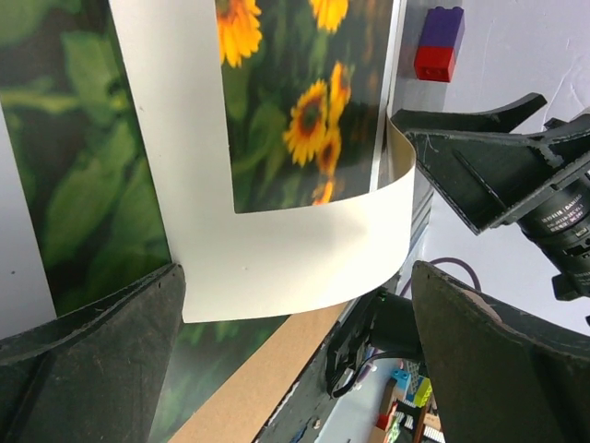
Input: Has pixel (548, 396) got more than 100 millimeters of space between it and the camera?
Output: No.
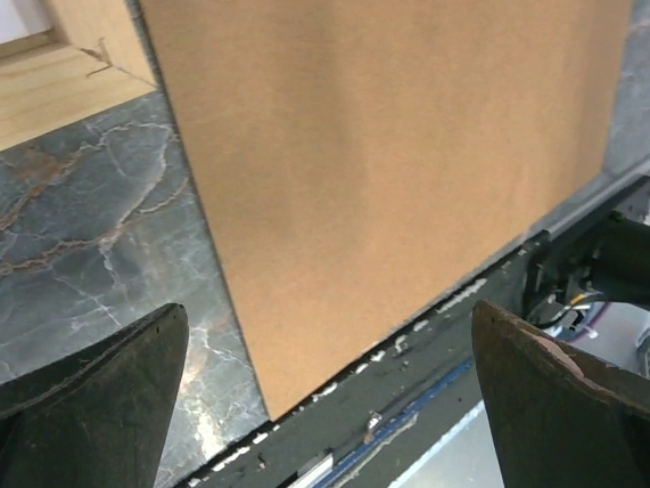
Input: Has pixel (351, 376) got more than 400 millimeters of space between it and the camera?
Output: No.
